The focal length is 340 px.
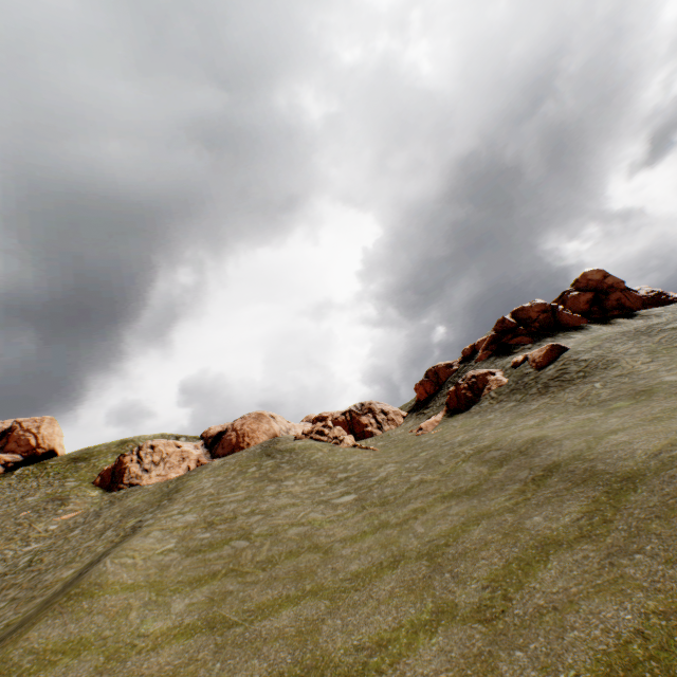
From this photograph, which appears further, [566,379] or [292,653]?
[566,379]

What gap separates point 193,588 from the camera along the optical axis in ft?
40.7

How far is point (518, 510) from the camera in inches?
410

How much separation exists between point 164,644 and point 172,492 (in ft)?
77.6

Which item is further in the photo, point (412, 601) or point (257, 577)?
point (257, 577)

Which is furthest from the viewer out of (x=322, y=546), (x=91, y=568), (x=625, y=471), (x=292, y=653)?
(x=91, y=568)

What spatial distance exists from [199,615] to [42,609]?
744 centimetres

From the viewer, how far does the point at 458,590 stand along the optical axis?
8.15 meters

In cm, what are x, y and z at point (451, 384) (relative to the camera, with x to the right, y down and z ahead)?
(1396, 570, 4194)

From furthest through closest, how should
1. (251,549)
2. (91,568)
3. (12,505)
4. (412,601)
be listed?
(12,505) → (91,568) → (251,549) → (412,601)

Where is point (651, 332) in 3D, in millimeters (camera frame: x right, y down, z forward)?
(22033, -410, 23859)

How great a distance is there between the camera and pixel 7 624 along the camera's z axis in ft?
48.4

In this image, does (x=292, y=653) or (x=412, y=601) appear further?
(x=412, y=601)

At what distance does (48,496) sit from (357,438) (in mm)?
38622

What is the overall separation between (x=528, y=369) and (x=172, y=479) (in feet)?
123

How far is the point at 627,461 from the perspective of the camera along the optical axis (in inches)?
380

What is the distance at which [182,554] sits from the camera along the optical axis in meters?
15.4

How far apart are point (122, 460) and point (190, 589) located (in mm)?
41472

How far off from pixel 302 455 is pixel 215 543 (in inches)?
572

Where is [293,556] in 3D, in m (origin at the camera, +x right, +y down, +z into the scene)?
(-1.72, 8.37, 12.98)

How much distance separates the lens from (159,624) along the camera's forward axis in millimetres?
10352

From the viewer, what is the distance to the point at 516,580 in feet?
24.8

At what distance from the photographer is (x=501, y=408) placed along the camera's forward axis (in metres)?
25.9
